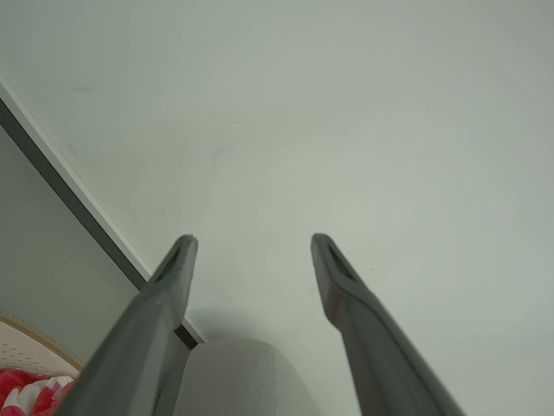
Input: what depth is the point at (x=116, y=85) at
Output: The z-distance from the camera to the point at (x=116, y=85) is 47.6 centimetres.
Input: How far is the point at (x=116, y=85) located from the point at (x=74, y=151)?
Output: The distance of the point at (x=116, y=85) from the point at (x=74, y=151) is about 17.4 centimetres.
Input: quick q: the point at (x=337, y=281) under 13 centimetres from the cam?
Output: yes
